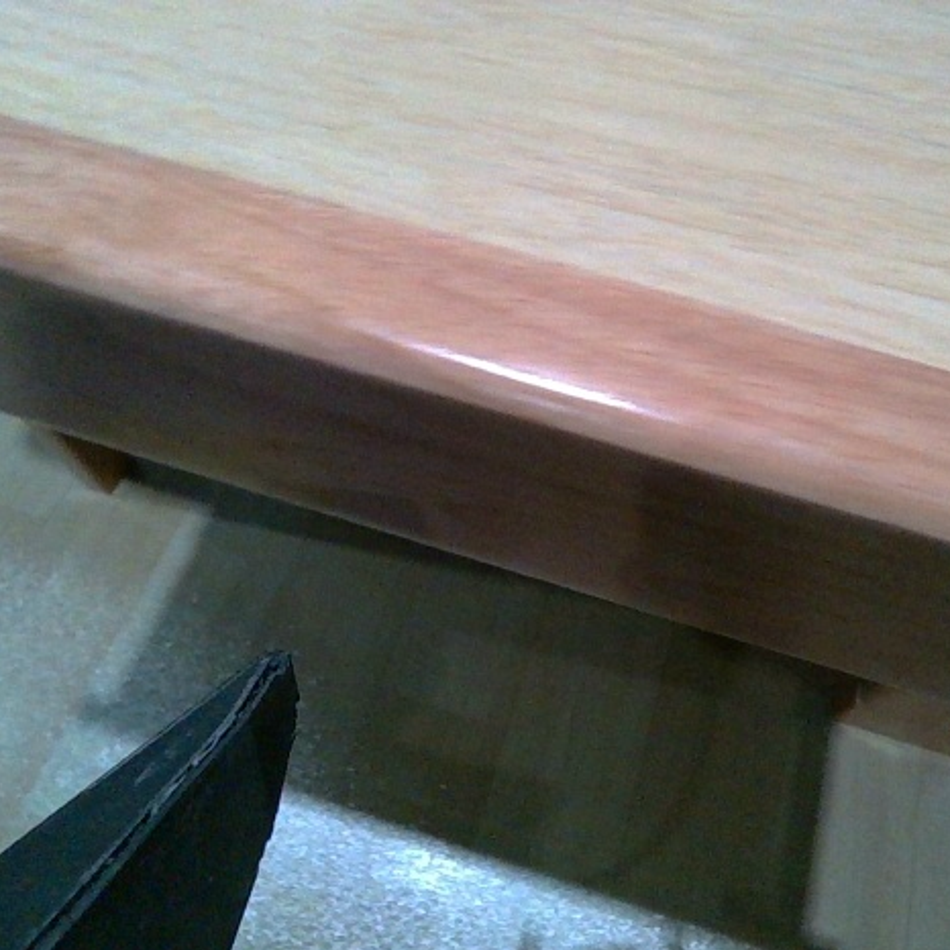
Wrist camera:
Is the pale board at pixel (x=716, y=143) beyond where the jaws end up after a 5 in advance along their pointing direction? No.
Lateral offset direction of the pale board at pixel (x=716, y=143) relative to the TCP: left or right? I'd say right.
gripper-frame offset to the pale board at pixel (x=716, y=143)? It's 0.7 in to the right, 2.1 in up and 2.5 in forward.
